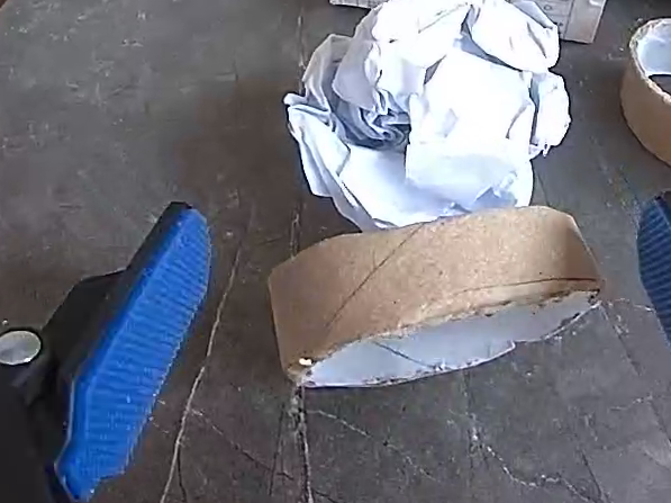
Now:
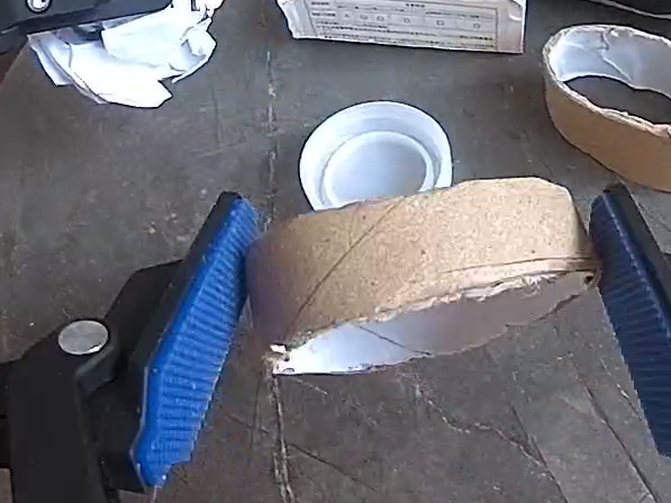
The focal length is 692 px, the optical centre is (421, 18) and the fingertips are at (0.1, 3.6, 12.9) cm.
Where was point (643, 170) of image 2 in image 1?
out of view
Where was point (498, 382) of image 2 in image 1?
[569, 427]
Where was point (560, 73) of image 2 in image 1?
[644, 69]
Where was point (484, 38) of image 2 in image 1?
[554, 23]
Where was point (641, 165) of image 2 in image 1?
out of view
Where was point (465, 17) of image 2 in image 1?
out of view
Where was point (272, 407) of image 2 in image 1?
[297, 448]
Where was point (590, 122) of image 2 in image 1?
out of view
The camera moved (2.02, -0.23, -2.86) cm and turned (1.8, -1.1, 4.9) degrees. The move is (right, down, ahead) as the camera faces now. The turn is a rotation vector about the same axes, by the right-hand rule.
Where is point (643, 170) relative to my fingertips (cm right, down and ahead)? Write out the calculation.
In image 1: out of view, so can't triangulate
Depth: about 17.2 cm
Right of the camera: about 5.8 cm
Down from the camera: about 4.0 cm
From the fingertips = (right, down, depth) - fingertips = (5.8, 4.0, 17.2) - (0.1, 3.6, 12.9) = (5.7, 0.4, 4.3) cm
If I closed now, would that point be between the fingertips? no
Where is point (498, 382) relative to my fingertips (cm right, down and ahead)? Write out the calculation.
In image 1: (569, 427)
Lens distortion: too large to triangulate
Depth: about 14.1 cm
Right of the camera: about 1.8 cm
Down from the camera: about 8.3 cm
From the fingertips = (right, down, depth) - fingertips = (1.8, 8.3, 14.1) - (0.1, 3.6, 12.9) = (1.7, 4.7, 1.2) cm
If I closed now, would that point be between the fingertips? no
